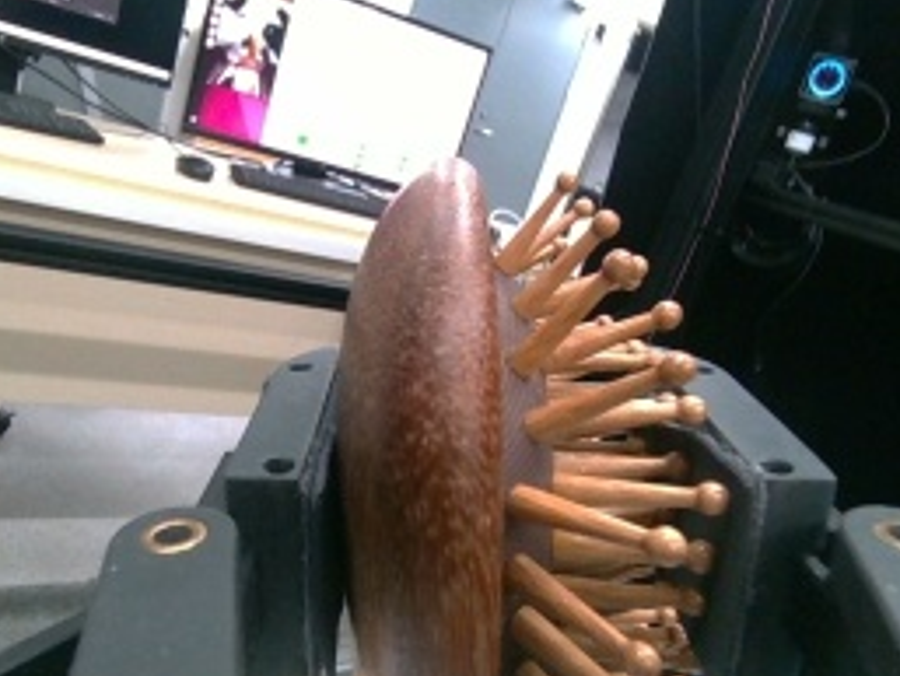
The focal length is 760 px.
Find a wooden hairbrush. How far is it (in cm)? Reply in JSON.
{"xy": [523, 548], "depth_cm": 8.6}
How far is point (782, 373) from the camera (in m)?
1.364
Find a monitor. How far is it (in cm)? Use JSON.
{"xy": [337, 85], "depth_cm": 160.9}
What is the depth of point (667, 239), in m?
1.350
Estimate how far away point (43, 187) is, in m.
1.099
